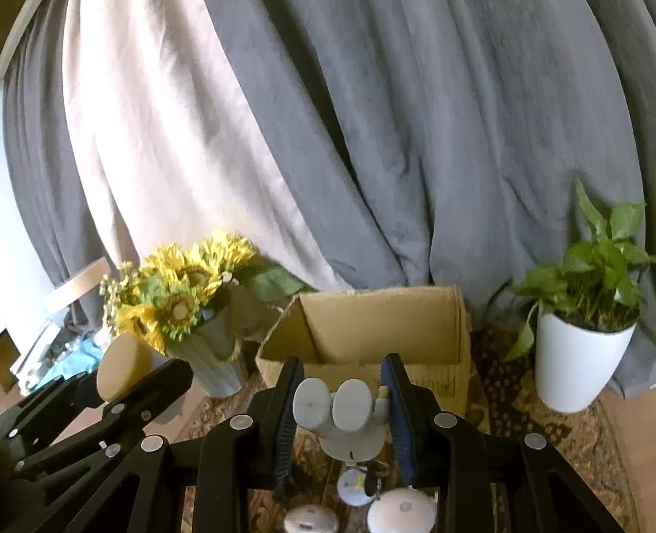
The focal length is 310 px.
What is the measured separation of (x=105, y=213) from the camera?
57.2 cm

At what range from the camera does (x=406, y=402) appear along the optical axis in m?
0.079

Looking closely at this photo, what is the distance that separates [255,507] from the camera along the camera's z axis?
11.12 inches

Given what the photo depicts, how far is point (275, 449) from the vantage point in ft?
0.216

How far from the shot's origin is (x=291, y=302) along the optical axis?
42.8cm

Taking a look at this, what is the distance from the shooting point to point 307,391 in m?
0.097

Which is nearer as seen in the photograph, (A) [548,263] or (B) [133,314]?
(B) [133,314]

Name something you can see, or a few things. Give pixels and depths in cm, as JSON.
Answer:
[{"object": "box", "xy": [386, 326], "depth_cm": 42.2}, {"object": "sunflower vase", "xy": [208, 340], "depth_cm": 42.4}, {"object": "round disc", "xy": [354, 486], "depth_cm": 27.7}, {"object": "white potted plant", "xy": [579, 365], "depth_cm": 24.0}, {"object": "silver oval mouse", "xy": [310, 524], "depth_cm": 23.3}]

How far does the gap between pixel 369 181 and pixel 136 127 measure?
44.1cm

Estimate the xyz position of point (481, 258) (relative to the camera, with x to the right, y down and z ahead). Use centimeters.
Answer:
(20.4, -1.2, 37.1)

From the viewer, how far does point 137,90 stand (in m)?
0.417

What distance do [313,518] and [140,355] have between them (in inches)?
10.29

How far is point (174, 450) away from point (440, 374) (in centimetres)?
24.2

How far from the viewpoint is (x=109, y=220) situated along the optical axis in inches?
22.89

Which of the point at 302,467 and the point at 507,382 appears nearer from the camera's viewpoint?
the point at 302,467

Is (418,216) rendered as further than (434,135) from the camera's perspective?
Yes

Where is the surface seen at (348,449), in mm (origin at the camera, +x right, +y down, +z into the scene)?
(7, 64, 93)

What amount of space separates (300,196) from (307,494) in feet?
1.384
